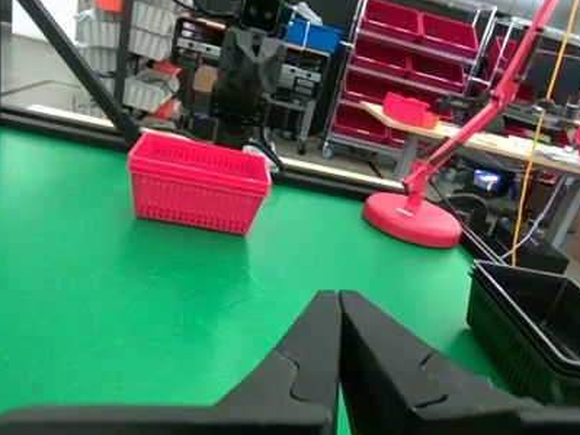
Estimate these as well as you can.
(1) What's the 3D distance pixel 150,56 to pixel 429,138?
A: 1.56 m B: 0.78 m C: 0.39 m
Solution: A
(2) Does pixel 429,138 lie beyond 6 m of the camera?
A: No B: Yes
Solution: A
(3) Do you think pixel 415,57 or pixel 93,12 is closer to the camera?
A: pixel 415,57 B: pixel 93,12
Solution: B
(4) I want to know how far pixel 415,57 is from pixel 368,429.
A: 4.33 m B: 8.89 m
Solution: A
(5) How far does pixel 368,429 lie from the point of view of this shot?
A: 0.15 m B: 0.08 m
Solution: B
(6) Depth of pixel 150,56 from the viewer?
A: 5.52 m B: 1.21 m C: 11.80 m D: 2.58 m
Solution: D
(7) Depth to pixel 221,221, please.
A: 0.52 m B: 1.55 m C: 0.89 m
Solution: A
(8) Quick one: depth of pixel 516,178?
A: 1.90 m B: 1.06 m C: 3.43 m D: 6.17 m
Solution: C
